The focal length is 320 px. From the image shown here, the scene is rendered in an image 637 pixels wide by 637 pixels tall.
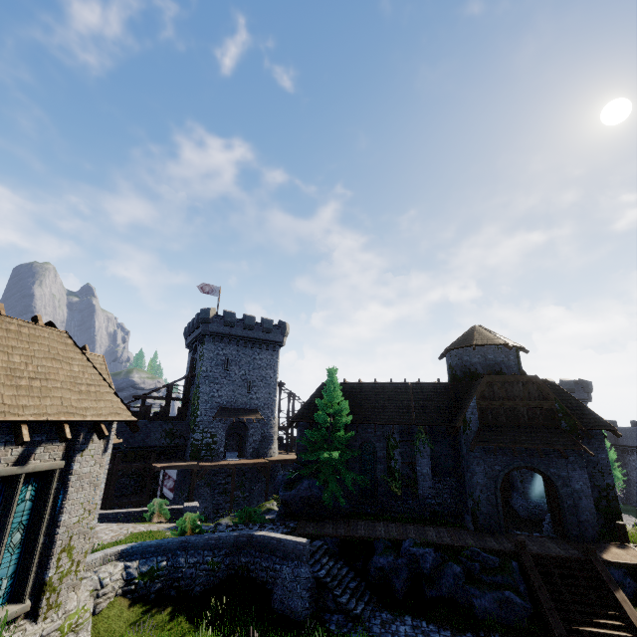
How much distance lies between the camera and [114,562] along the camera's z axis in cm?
1330

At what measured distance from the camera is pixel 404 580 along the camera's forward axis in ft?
49.8

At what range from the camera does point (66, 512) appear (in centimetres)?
1021

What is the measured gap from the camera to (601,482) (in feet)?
66.6

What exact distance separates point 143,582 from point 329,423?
1272 centimetres

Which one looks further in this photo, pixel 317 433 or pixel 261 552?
pixel 317 433

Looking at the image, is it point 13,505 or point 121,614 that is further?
point 121,614

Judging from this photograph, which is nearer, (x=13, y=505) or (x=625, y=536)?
(x=13, y=505)

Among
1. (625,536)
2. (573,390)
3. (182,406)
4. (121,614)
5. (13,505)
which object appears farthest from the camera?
(573,390)

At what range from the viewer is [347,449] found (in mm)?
22344

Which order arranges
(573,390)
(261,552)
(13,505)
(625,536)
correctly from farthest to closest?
(573,390) > (625,536) > (261,552) > (13,505)

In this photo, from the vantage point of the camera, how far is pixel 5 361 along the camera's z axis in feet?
31.0

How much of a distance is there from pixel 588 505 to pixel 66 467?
2508 centimetres

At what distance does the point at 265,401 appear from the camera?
132 ft

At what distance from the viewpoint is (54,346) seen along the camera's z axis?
448 inches

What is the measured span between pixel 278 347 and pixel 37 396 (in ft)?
110

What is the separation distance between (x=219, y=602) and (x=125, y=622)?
3594 mm

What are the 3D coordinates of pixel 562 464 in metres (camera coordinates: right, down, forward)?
(14.26, 8.51, 18.59)

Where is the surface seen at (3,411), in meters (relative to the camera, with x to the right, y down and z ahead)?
(-8.48, 2.51, 8.58)

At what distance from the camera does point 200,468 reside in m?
31.9

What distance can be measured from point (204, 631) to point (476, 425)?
1721 cm

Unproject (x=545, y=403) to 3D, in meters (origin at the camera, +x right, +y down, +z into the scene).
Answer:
(14.04, 5.25, 19.66)

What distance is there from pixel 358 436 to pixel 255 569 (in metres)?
11.5
